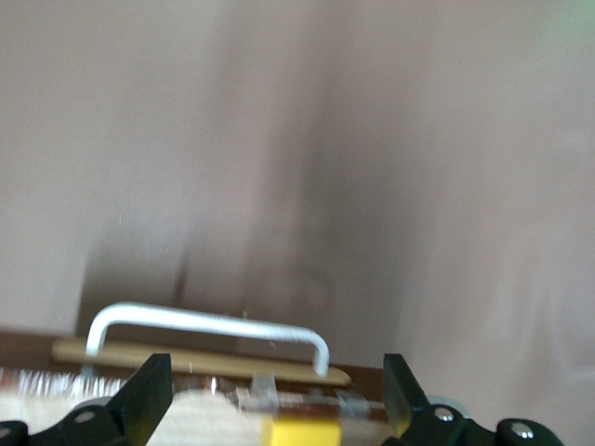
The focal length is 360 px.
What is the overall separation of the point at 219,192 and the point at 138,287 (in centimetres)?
13.4

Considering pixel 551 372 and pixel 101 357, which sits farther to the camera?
pixel 551 372

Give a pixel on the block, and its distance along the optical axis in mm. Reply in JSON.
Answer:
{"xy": [303, 433], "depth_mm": 243}

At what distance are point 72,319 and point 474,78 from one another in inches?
21.49

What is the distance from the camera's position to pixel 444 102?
1.465ft

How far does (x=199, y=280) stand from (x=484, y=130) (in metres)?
0.398

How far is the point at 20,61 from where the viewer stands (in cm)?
35.5

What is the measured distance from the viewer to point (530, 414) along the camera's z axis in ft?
1.597

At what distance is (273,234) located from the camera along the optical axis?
1.352 feet

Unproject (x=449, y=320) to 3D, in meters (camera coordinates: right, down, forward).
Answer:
(0.191, 0.120, 0.460)

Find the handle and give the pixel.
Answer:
[208,324]

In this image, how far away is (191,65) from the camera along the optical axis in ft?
1.268

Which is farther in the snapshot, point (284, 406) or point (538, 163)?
point (538, 163)

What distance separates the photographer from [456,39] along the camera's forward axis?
1.460 feet

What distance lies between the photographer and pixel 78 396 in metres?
0.230

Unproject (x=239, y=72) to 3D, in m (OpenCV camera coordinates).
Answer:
(-0.067, -0.170, 0.397)

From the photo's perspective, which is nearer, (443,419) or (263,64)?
(443,419)

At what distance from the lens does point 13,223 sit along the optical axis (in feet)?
1.176

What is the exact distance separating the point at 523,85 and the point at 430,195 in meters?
0.196
